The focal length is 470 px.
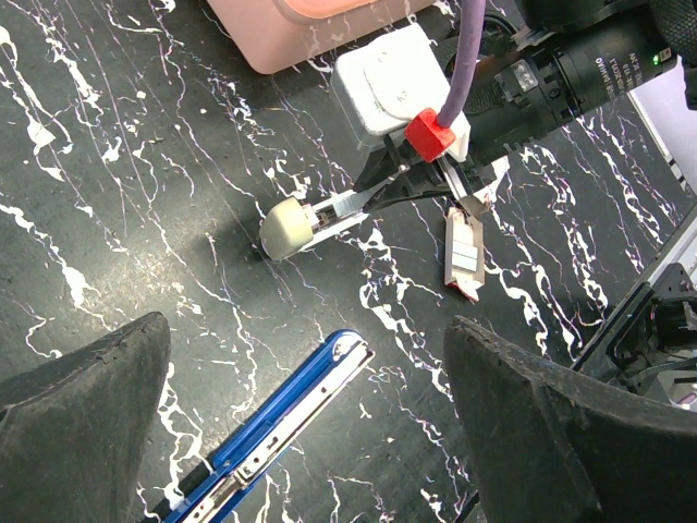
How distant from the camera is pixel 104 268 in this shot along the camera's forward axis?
319 millimetres

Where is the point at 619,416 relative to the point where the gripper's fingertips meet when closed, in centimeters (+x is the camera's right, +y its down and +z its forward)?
(5.4, 0.4, -7.6)

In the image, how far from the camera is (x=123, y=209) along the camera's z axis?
1.095ft

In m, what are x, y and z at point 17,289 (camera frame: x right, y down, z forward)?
(-0.218, 0.018, 0.292)

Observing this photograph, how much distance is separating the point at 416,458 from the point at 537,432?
0.351m

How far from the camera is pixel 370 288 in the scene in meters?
0.423

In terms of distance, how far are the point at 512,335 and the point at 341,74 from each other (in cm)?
36.6

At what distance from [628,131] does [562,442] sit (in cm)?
71.7

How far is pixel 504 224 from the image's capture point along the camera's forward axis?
52.0cm

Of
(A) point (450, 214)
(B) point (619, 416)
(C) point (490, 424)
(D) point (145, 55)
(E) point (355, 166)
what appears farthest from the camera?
(A) point (450, 214)

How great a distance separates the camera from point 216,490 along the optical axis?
306 mm

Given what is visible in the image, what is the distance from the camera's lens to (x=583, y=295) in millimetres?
559

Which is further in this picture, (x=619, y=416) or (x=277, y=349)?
(x=277, y=349)

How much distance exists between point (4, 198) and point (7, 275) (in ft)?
0.171

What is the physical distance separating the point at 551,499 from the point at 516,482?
14mm

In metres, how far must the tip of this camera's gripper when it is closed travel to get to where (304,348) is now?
0.239

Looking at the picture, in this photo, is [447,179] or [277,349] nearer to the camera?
[447,179]

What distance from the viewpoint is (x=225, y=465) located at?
0.319 m

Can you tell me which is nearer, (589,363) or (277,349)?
(277,349)

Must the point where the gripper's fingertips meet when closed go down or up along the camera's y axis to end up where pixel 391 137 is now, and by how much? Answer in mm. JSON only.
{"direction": "up", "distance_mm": 75}

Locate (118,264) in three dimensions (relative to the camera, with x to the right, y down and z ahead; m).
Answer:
(-0.165, 0.002, 0.325)

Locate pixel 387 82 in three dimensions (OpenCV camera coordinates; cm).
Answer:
(1.7, -7.9, 21.0)

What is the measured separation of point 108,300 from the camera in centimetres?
31.7

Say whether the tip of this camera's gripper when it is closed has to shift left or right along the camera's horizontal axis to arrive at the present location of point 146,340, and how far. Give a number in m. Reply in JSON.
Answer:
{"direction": "left", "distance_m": 0.041}

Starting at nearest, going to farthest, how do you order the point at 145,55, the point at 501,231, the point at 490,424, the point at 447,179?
the point at 490,424, the point at 447,179, the point at 145,55, the point at 501,231

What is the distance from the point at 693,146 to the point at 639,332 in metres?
0.349

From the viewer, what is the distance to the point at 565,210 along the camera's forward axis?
1.881 feet
